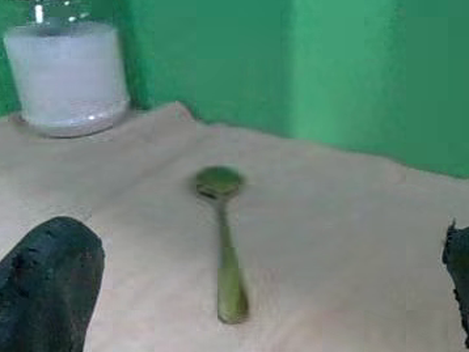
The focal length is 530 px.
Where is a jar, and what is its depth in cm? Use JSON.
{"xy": [64, 54], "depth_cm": 47.2}
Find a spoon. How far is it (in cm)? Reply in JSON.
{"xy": [219, 185], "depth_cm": 40.6}
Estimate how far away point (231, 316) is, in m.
0.284
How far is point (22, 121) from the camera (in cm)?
53.7
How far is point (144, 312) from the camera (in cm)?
28.8
